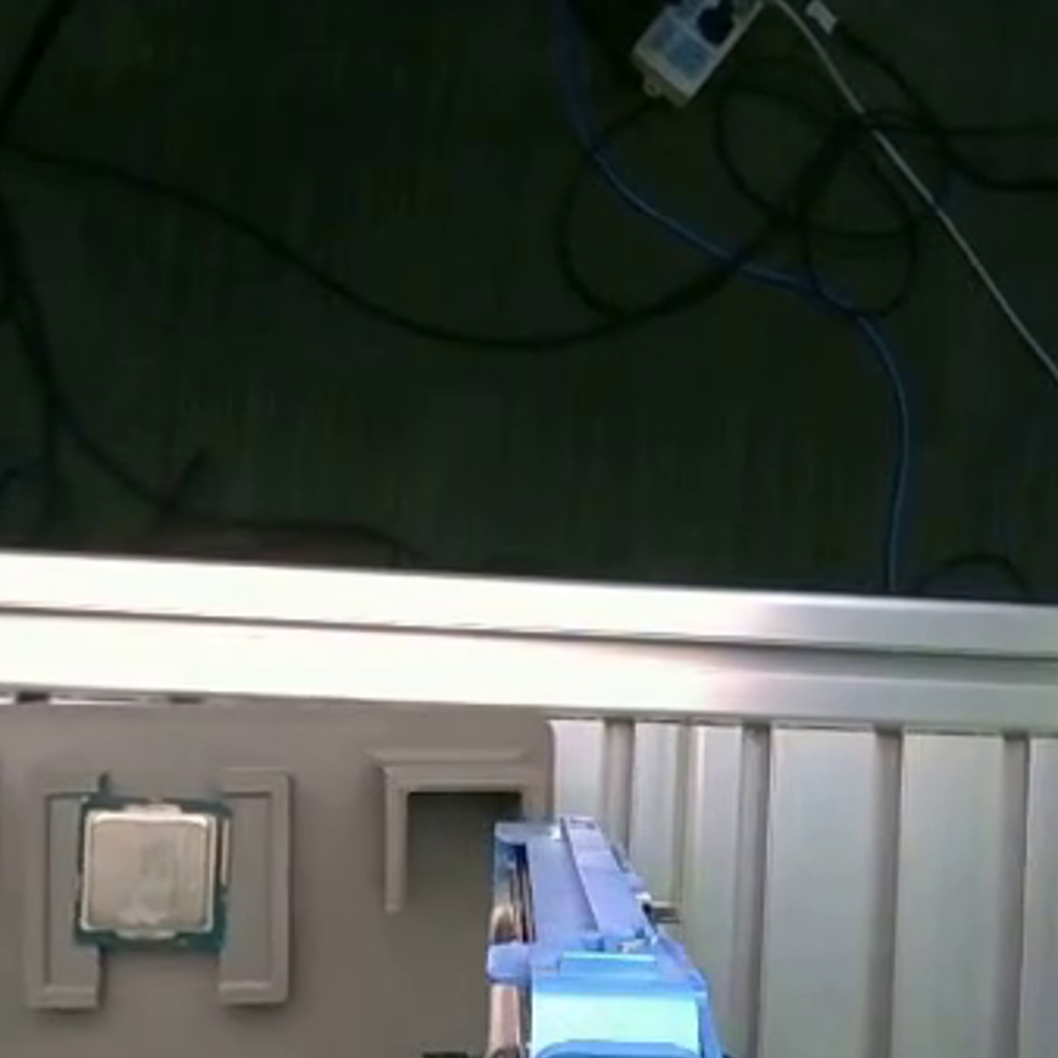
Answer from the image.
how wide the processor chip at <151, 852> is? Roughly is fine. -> About 3 cm.
